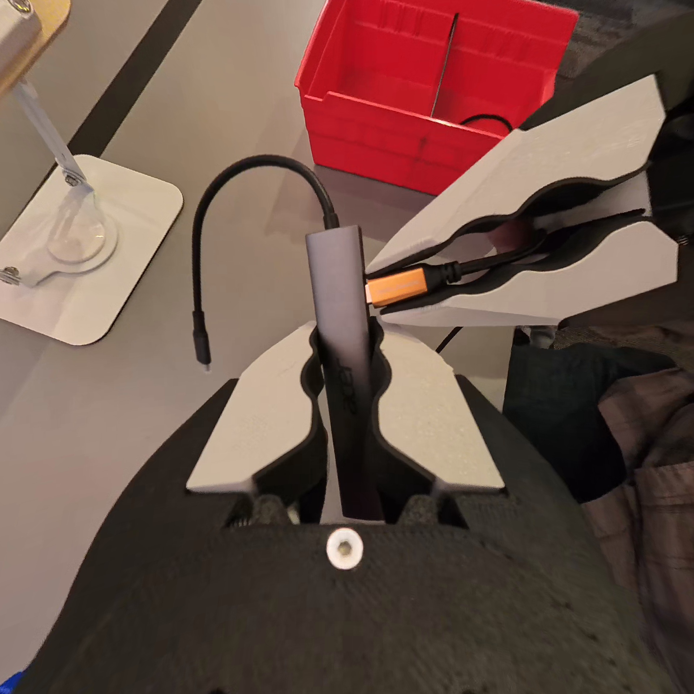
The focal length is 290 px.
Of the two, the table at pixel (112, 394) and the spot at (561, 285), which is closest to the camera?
spot at (561, 285)
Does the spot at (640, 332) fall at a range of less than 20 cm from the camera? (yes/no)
No
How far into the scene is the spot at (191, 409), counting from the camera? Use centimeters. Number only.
31.2
